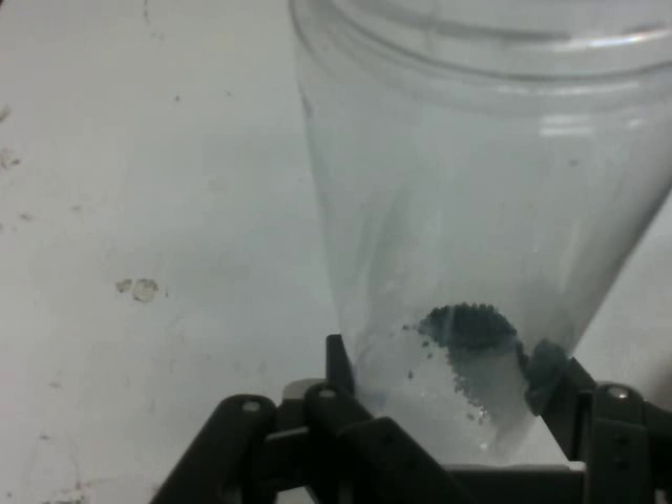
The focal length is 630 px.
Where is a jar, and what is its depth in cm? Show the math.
Pixel: (490, 146)
Edges: (323, 232), (643, 232)
Span in pixels = 643 - 323 = 320 px
Actual span ≈ 14.9 cm
Depth = focal length × actual span / span in pixels = 630 × 14.9 / 320 = 29.3 cm
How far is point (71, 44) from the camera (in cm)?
40.7
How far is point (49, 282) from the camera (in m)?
0.310
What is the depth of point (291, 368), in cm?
27.5
